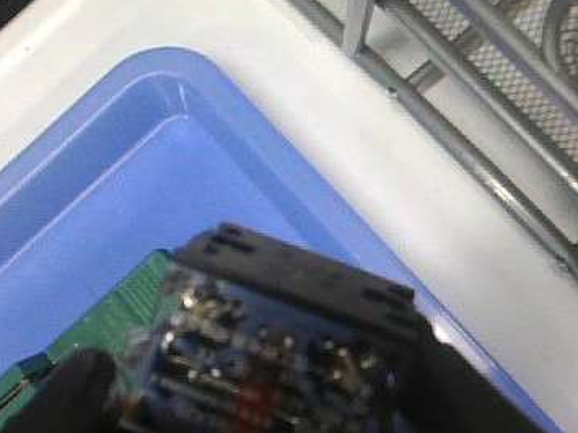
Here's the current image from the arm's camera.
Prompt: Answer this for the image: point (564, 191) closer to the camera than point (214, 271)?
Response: no

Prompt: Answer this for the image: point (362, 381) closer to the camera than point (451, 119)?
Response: yes

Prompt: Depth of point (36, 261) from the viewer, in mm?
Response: 383

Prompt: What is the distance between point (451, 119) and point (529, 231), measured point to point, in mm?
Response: 61

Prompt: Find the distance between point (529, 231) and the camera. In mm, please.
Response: 342

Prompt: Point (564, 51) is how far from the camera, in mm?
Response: 353

